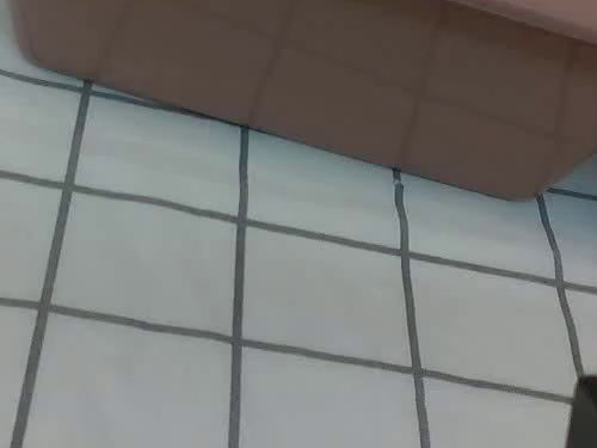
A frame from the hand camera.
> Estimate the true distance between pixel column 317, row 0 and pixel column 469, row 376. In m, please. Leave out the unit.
0.106
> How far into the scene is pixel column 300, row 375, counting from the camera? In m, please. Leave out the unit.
0.271
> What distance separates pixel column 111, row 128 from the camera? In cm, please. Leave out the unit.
30.8
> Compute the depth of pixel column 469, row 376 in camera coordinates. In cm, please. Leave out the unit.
28.7
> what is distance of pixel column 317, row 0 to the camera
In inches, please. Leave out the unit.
10.4
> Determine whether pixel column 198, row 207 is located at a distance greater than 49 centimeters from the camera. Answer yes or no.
No.
